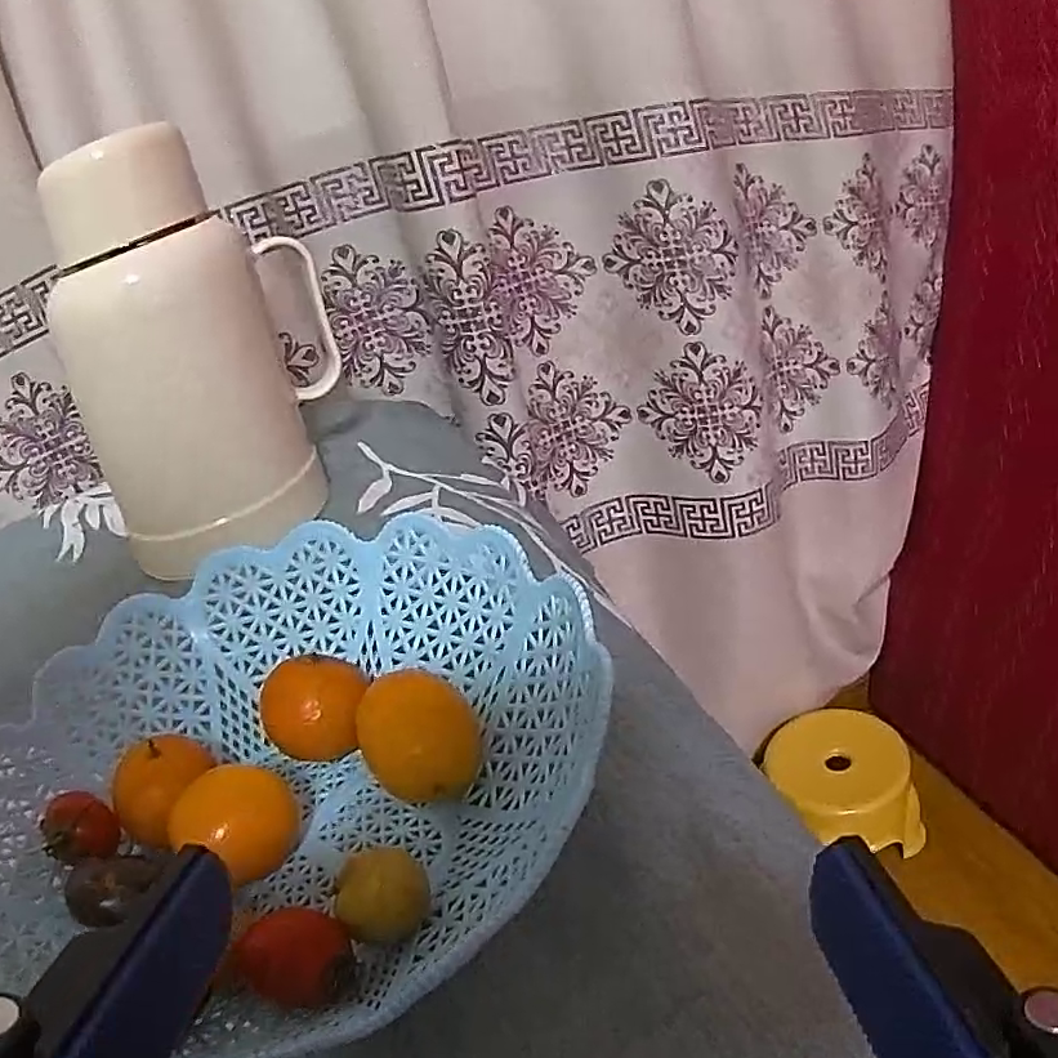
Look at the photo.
Query: If y grows downward from the top of the photo, does the cream thermos have a smaller y than the red fruit at (x=293, y=958)?
Result: yes
Query: Someone told to hand over the right one of the small yellow fruit at (x=384, y=888) and the cream thermos, as seen in this photo, gives the small yellow fruit at (x=384, y=888). Was that wrong?
Result: no
Query: Which side of the red fruit at (x=293, y=958), right or left from the camera's view, is farther from the red tomato at (x=80, y=820) for a hand to reach in?
Result: right
Query: Which way in the image should the small yellow fruit at (x=384, y=888) be dragged so it ends up nearer the cream thermos, left or right?
Result: left
Query: Which image half, left or right, should the arm drop a lid in so it shares a side with the red fruit at (x=293, y=958)?
Result: left
